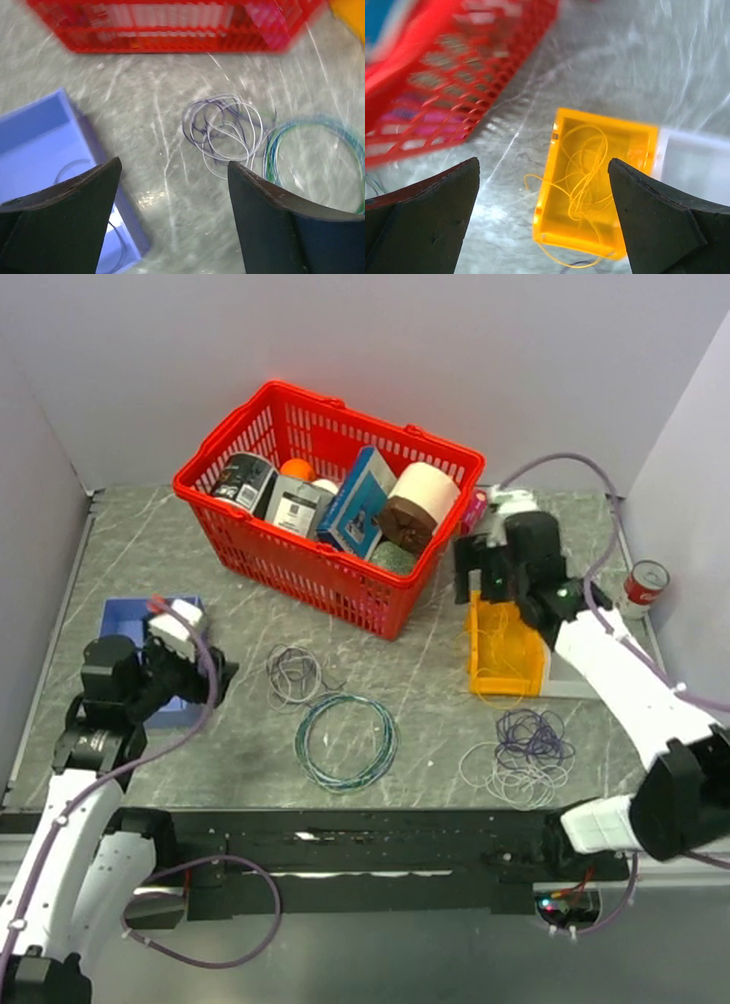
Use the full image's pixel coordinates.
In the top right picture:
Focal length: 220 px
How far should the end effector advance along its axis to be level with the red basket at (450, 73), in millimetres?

Looks like 71 mm.

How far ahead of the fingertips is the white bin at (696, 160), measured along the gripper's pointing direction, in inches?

About 4.0 in.

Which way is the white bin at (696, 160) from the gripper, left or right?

right

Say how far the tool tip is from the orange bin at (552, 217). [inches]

approx 8.2 in

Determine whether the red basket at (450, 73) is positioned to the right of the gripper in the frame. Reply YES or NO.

NO

